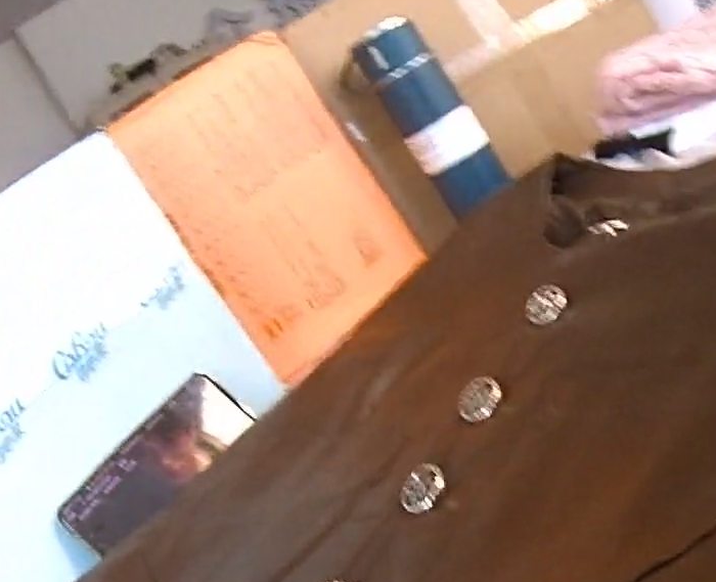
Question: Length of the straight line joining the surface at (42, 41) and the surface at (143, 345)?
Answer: About 417.9 cm apart.

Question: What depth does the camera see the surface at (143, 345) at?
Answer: The surface at (143, 345) sits about 57.4 cm away.

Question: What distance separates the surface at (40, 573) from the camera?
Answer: 47.7 cm from the camera.

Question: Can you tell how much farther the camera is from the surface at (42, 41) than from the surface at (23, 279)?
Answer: Estimated 352.3 cm.

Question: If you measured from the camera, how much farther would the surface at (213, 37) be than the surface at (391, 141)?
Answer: I'd say 371.7 cm.

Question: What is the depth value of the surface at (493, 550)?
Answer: Roughly 22.3 cm from the viewpoint.

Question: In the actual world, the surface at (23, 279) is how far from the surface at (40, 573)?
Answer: Around 20.7 cm.

